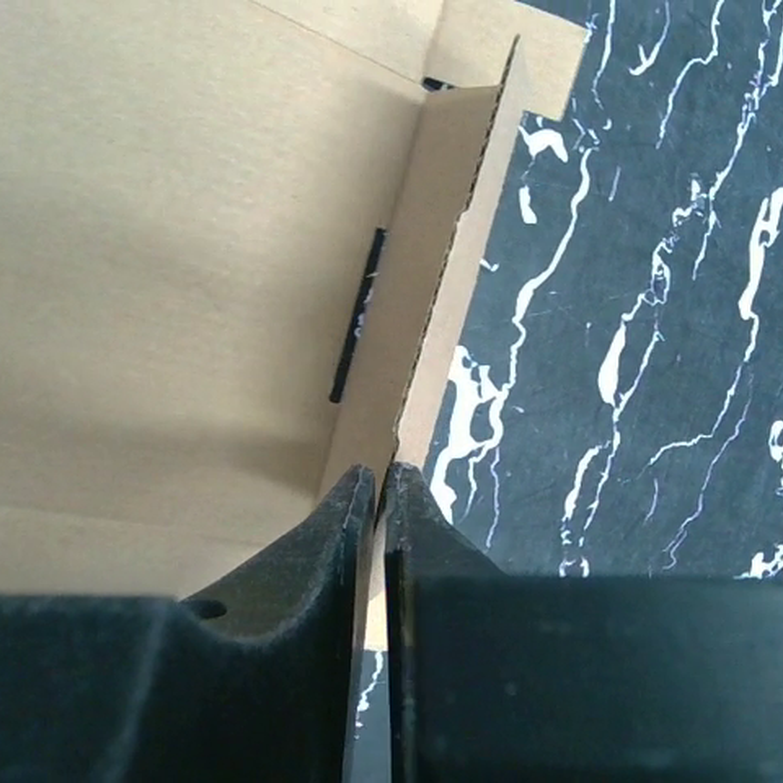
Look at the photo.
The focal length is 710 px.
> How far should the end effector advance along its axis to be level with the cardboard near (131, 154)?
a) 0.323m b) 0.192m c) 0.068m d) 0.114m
c
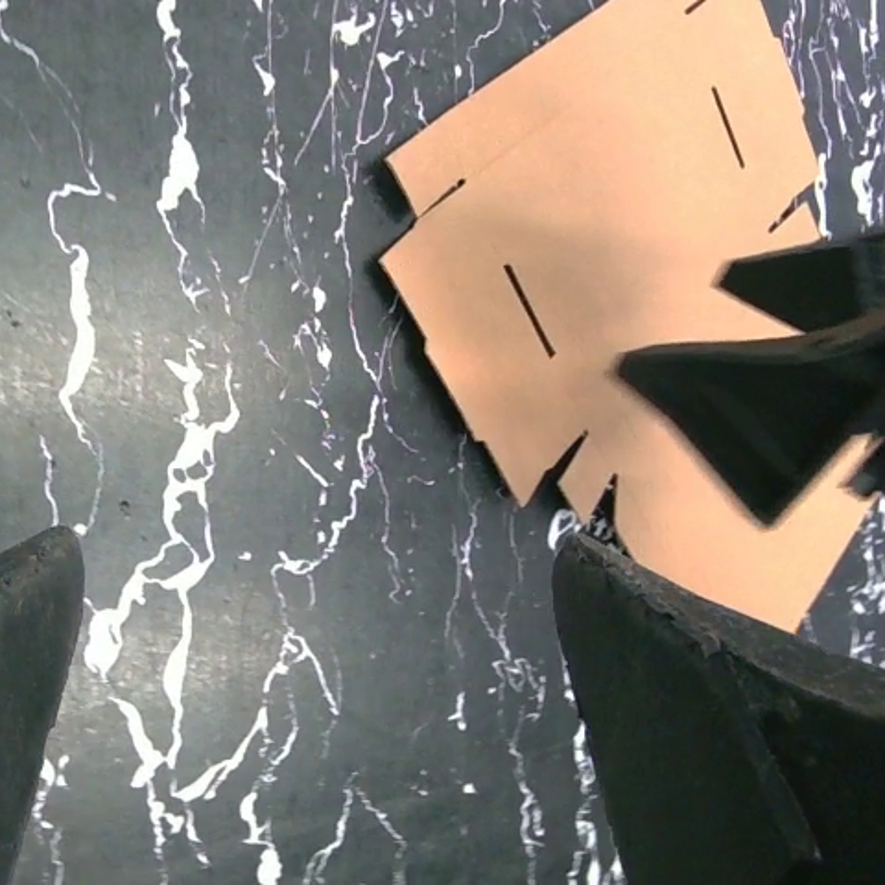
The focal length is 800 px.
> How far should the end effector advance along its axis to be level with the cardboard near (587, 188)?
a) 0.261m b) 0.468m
a
